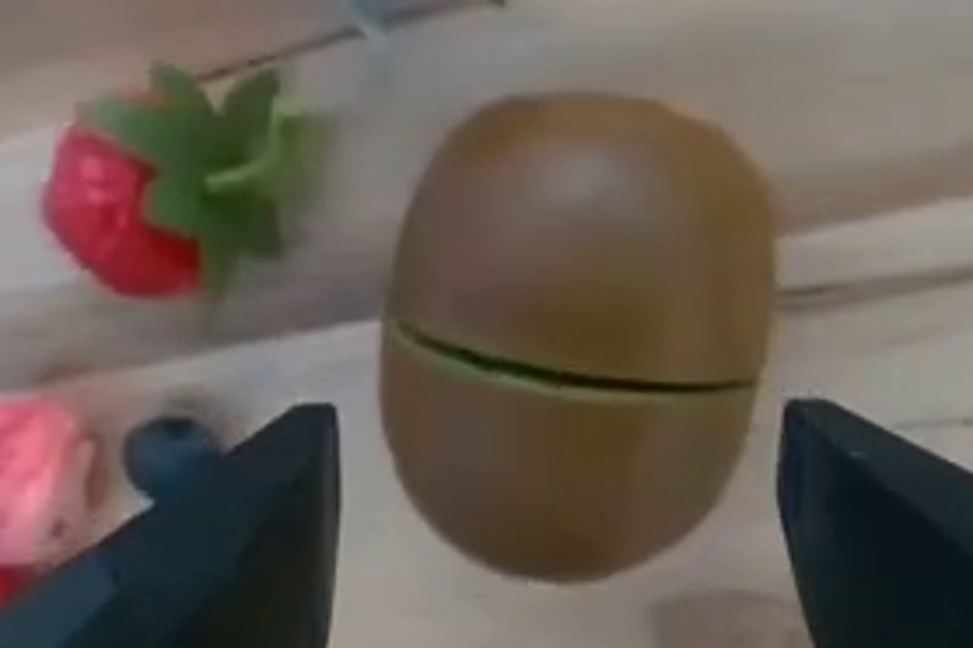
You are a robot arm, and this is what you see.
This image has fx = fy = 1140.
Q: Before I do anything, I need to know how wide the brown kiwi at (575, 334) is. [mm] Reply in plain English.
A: The brown kiwi at (575, 334) is roughly 50 mm across.
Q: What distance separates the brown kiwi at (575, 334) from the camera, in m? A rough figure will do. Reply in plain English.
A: Relative to the camera, the brown kiwi at (575, 334) sits at a depth of 0.13 m.
